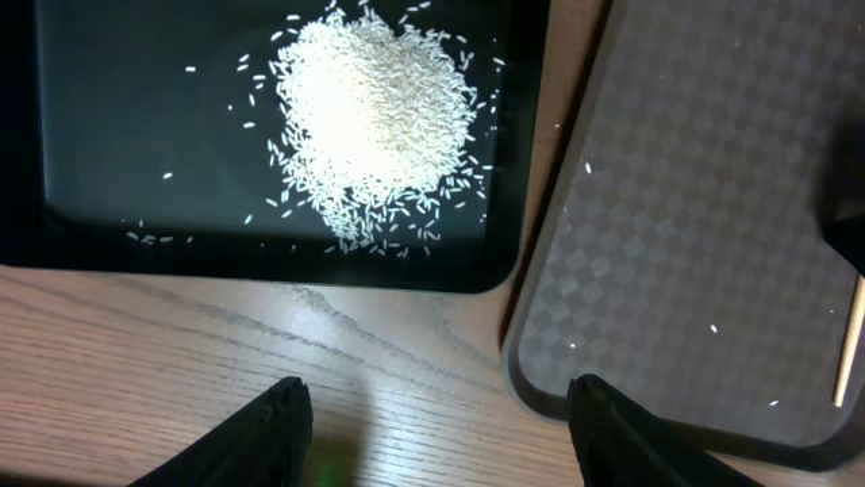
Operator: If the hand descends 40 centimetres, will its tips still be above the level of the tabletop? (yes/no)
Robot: no
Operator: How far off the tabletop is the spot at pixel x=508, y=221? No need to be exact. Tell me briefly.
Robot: It's 2 centimetres up.
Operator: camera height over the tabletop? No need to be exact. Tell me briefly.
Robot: It's 27 centimetres up.
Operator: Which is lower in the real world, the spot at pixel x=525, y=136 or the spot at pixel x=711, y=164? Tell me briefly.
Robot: The spot at pixel x=711, y=164 is lower.
